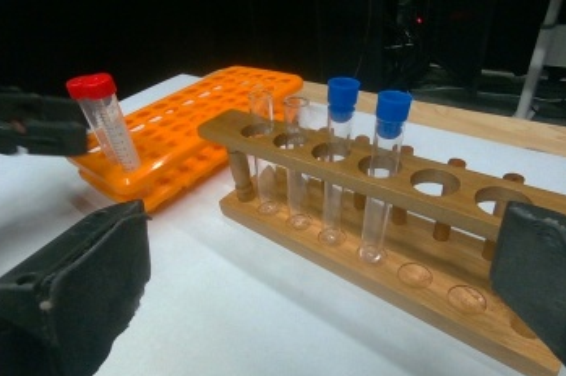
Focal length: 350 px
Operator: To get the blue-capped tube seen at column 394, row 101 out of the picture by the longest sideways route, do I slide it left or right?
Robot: left
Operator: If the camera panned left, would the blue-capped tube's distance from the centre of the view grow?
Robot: yes
